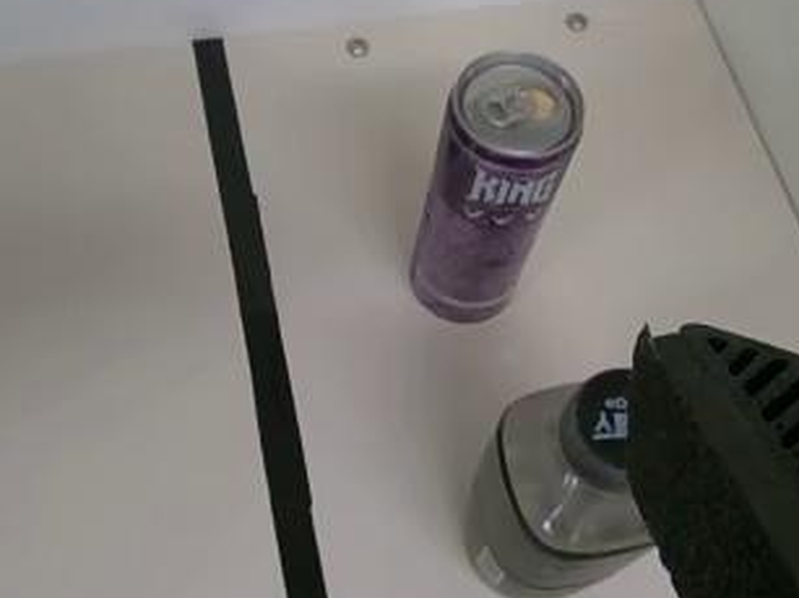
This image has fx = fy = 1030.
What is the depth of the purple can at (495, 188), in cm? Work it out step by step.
Physical span ≈ 5.0 cm
Opposite edges: (436, 169), (547, 206)
Span in the image = √((547 - 436)² + (206 - 169)²) = 117 px
Depth = focal length × physical span / span in the image = 1030 × 5.0 / 117 = 44.0 cm
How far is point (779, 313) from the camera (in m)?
0.552
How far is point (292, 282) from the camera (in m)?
0.544
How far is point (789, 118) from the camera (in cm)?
57.5
